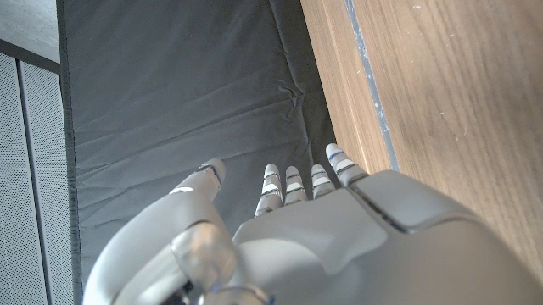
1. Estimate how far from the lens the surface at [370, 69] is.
About 0.250 m
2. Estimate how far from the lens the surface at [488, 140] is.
About 0.125 m
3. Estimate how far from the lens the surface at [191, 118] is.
About 0.561 m
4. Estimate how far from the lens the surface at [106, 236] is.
About 0.562 m
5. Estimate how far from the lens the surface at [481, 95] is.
About 0.122 m
